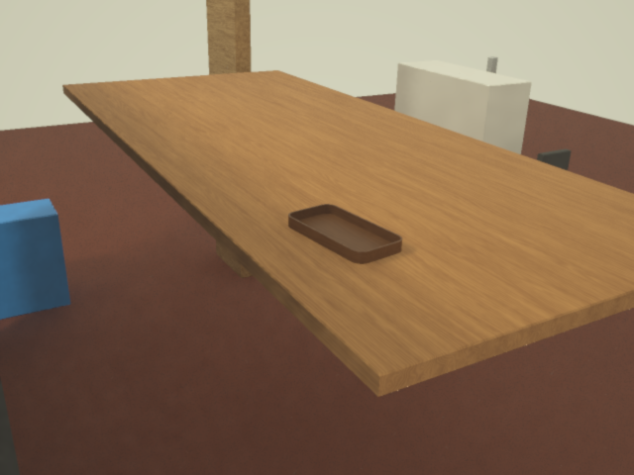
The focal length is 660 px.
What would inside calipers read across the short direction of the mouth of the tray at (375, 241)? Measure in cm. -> 8.9 cm
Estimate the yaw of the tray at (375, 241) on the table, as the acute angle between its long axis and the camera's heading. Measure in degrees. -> 38 degrees
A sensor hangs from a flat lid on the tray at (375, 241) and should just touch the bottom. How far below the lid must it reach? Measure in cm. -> 1.6 cm
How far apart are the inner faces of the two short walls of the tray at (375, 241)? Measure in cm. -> 18.2 cm
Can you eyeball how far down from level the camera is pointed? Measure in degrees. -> 23 degrees
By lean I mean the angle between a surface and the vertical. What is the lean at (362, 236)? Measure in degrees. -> 90 degrees
